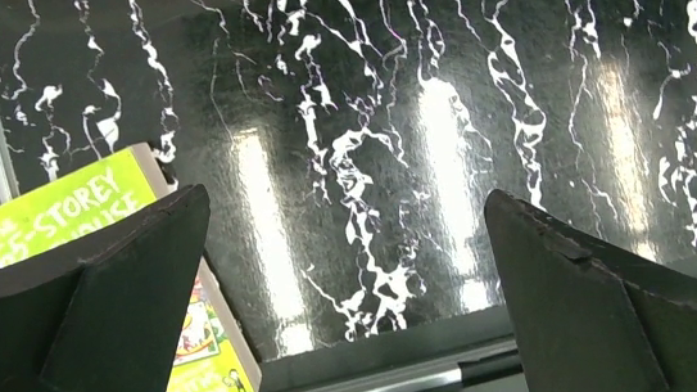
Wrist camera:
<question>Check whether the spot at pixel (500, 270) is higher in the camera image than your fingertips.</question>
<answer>no</answer>
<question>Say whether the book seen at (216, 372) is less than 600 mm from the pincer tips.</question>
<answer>yes</answer>
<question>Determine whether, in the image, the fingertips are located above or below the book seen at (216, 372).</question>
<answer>above</answer>
